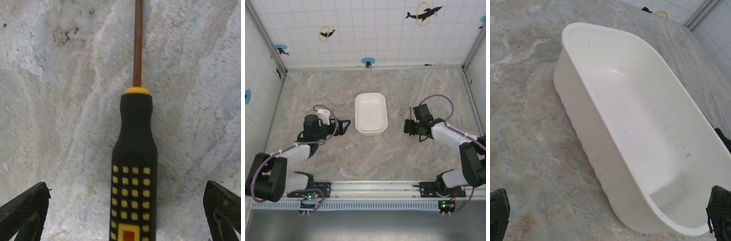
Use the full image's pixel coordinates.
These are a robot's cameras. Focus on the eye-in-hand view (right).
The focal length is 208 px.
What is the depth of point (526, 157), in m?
0.19
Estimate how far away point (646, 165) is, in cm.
26.0
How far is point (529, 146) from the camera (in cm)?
19.7
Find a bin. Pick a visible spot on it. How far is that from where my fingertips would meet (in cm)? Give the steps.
Where the fingertips would meet: at (608, 199), depth ≈ 9.6 cm
Bin: at (590, 132), depth ≈ 19.7 cm
Forward = object depth - fingertip depth = 19.7 - 9.6 = 10.1 cm
Right of the fingertips ≈ -1.5 cm
Down from the fingertips ≈ -2.9 cm
Total distance = sqrt(forward^2 + right^2 + down^2) = sqrt(10.1^2 + (-1.5)^2 + (-2.9)^2) = 10.6 cm
